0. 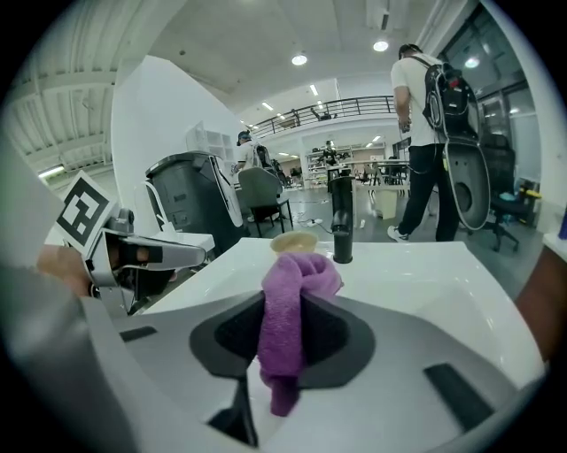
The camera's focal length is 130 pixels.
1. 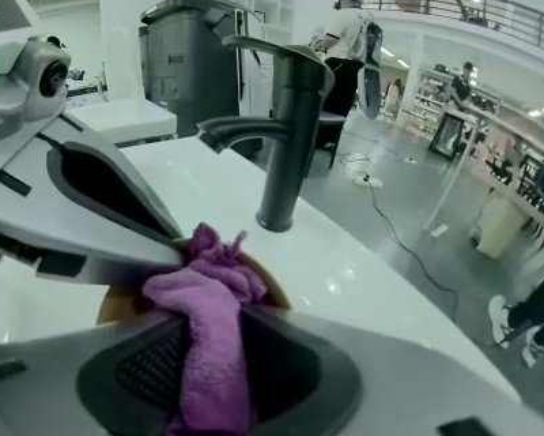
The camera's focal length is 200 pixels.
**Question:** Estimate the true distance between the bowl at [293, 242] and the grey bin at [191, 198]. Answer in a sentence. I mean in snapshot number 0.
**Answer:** The distance from the bowl at [293, 242] to the grey bin at [191, 198] is 87.0 cm.

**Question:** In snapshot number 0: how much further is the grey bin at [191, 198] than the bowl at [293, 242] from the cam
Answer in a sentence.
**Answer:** The difference in camera distance, the grey bin at [191, 198] minus the bowl at [293, 242], is 47.6 cm.

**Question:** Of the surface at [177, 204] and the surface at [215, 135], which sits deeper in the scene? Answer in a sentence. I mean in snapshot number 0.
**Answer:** For the surface at [177, 204] versus the surface at [215, 135], the deeper object is the surface at [215, 135].

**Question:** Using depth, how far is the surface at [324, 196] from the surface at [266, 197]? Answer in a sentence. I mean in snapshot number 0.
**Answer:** The estimated distance from the surface at [266, 197] to the surface at [324, 196] is 231.6 cm.

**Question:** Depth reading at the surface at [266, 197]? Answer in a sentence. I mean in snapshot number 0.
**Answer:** The camera sees the surface at [266, 197] at a depth of 126.1 cm.

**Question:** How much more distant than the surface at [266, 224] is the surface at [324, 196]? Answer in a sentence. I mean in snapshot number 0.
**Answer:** The additional distance from the camera to the surface at [324, 196], beyond the surface at [266, 224], is 121.2 cm.

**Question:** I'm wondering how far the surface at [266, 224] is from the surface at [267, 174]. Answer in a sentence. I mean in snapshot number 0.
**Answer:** The distance of the surface at [267, 174] from the surface at [266, 224] is about 94.7 cm.

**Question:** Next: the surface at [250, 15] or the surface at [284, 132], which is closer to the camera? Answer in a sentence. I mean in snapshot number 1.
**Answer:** The surface at [250, 15] and the surface at [284, 132] differ in depth, and the closer of them is the surface at [284, 132].

